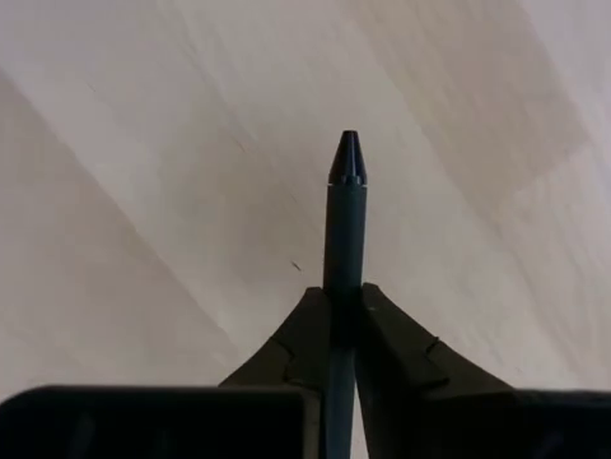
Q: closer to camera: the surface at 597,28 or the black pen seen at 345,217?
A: The black pen seen at 345,217
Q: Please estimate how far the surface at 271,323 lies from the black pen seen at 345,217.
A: Approx. 6.1 centimetres
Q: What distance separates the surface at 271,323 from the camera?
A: Approx. 14.3 centimetres
